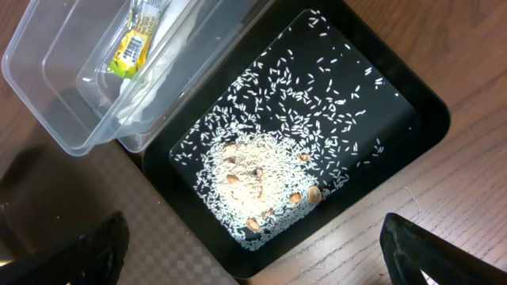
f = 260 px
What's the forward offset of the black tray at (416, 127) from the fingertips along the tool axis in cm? Something like 16.1 centimeters.
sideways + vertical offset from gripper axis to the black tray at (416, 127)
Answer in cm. Move 16.0 centimeters right and 2.0 centimeters down.
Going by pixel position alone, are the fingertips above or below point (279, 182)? The fingertips appear below point (279, 182) in the shot.
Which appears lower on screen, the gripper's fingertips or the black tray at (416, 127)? In the picture, the gripper's fingertips appear lower than the black tray at (416, 127).
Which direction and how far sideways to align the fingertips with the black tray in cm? Close to 16.0 centimeters right.
